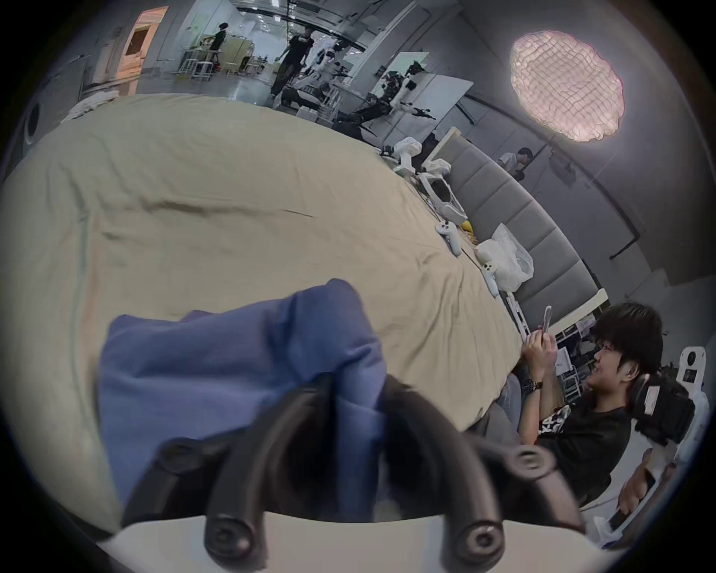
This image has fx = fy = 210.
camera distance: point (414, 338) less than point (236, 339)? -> No
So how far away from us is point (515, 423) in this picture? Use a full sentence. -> Looking through the camera, point (515, 423) is about 15.2 inches away.
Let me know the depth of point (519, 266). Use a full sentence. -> Point (519, 266) is at a depth of 25.6 inches.
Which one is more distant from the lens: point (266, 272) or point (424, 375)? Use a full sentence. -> Of point (266, 272) and point (424, 375), the one with the larger depth is point (424, 375).
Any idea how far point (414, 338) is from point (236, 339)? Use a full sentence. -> distance from point (414, 338) to point (236, 339) is roughly 9.0 inches
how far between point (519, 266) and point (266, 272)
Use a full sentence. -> Going straight from point (519, 266) to point (266, 272) covers 32.8 inches.
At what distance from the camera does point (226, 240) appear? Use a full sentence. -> From the look of it, point (226, 240) is 8.1 inches from the camera.
